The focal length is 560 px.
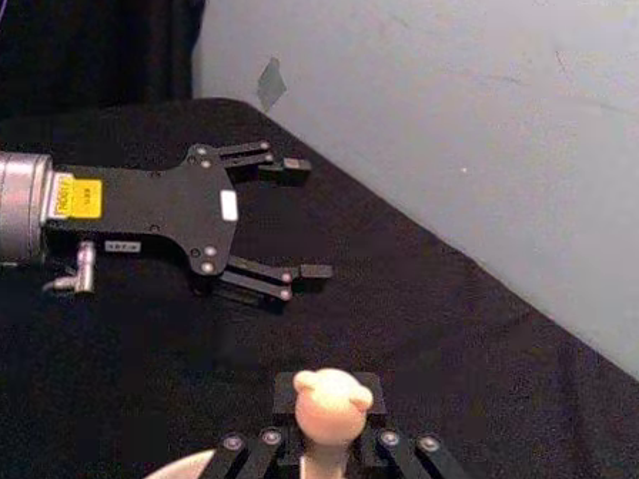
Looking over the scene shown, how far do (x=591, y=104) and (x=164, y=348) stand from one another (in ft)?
1.171

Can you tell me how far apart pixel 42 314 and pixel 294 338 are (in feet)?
0.599

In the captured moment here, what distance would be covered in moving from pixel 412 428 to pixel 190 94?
2.401ft

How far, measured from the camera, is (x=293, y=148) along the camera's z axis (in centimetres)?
69.3

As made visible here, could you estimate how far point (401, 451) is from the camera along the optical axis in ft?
0.429

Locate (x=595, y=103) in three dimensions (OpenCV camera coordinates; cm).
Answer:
(20.3, -10.1, 41.4)

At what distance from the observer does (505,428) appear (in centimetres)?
37.4

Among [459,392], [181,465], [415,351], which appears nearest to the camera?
[181,465]

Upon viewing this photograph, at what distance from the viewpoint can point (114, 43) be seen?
2.775ft

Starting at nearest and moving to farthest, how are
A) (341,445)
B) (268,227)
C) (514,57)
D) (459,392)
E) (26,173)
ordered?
1. (341,445)
2. (26,173)
3. (459,392)
4. (514,57)
5. (268,227)

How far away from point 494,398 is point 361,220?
0.761 feet

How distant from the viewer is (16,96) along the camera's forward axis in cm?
80.7

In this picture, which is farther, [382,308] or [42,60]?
[42,60]

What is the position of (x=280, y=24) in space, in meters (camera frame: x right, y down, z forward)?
(-0.050, -0.275, 0.704)

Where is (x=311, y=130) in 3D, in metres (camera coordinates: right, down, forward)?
(-0.010, -0.138, 0.704)

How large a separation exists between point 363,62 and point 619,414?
0.405 meters

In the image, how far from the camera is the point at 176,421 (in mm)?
343

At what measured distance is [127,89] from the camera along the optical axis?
0.888m

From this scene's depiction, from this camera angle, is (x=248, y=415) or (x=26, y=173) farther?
(x=248, y=415)

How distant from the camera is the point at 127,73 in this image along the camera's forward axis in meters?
0.876

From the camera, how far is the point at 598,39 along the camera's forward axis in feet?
1.315

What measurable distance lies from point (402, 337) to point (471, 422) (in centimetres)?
8.3

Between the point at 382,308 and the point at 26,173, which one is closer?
the point at 26,173
